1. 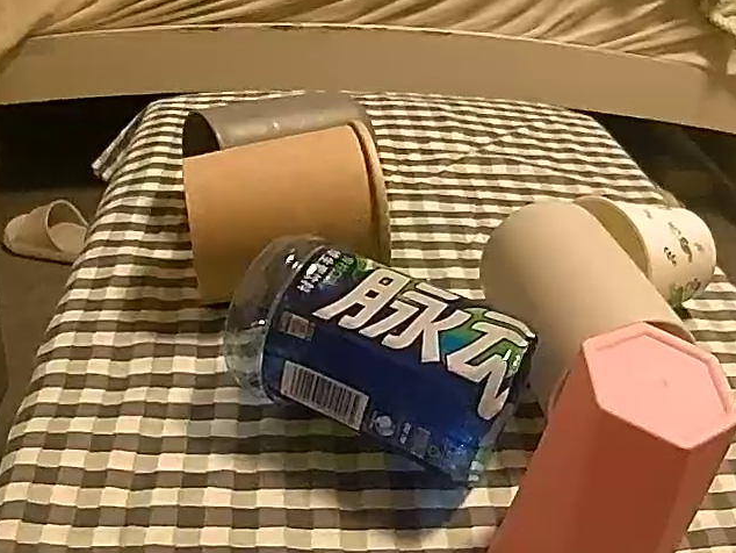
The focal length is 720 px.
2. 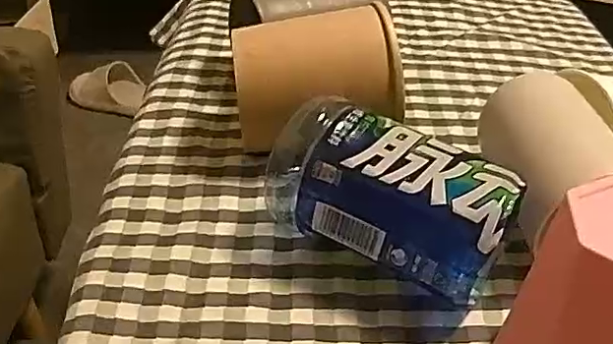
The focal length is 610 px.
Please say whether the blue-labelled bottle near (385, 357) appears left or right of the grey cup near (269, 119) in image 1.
right

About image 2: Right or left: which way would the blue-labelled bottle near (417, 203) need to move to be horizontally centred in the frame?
left

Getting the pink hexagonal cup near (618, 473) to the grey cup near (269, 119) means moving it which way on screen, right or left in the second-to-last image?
left

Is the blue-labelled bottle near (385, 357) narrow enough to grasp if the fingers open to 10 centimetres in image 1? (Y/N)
Y

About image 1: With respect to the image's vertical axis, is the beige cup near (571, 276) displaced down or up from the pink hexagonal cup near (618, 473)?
up

